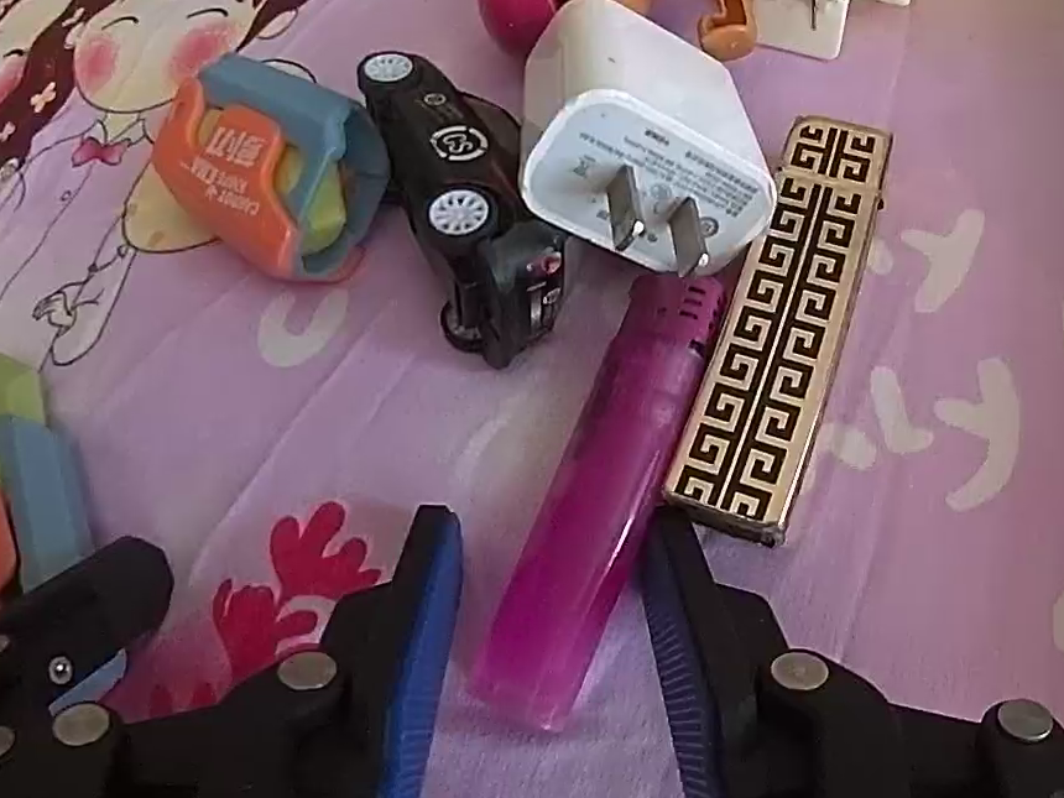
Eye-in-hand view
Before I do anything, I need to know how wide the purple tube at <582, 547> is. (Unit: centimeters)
1.6 cm
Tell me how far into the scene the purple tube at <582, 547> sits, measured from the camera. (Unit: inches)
4.4 in
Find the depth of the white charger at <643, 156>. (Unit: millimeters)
118 mm
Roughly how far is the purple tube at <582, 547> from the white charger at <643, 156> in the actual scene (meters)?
0.062 m
